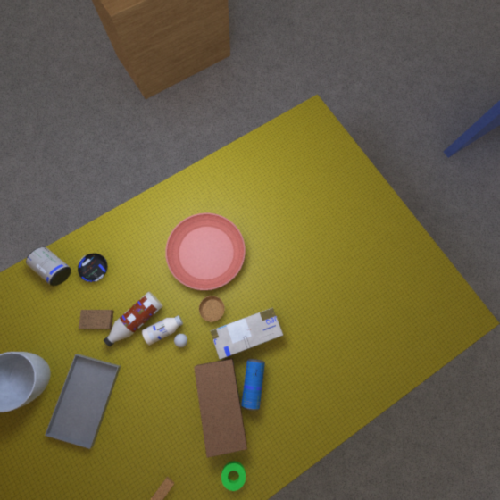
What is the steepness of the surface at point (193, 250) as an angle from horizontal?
0 deg
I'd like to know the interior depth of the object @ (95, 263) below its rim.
2.1 cm
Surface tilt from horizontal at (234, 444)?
0 deg
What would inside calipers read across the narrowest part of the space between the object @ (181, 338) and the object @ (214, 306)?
7.2 cm
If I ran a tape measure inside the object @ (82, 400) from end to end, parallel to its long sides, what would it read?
22.1 cm
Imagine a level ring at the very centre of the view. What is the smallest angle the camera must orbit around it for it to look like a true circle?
14 deg
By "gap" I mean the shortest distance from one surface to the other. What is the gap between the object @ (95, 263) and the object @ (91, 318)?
8.5 cm
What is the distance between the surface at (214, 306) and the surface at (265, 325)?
17.4 cm
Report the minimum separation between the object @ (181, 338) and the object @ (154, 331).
1.2 cm
